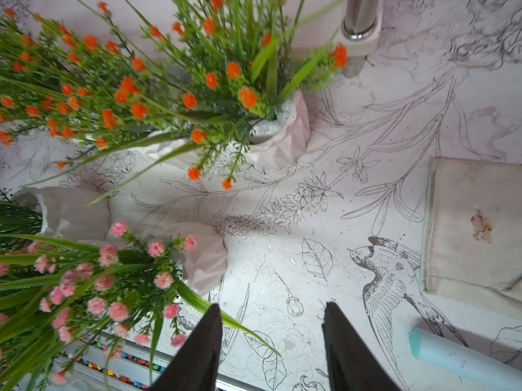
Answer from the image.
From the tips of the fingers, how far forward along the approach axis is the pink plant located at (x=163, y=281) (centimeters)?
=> The pink plant located at (x=163, y=281) is 4.1 centimeters ahead.
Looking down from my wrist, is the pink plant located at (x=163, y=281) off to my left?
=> yes
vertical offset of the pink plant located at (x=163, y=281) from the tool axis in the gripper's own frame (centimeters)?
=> For the arm to point straight at the pink plant located at (x=163, y=281), its up/down shift in the gripper's frame is 2.5 centimeters down.
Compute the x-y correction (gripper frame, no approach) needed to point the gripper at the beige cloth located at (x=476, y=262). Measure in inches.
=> Aligning the claw with the beige cloth located at (x=476, y=262) in the end effector's frame takes 7.8 inches to the right and 2.6 inches down.
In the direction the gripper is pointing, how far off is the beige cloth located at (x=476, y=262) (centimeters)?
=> 10.1 centimeters in the pointing direction.
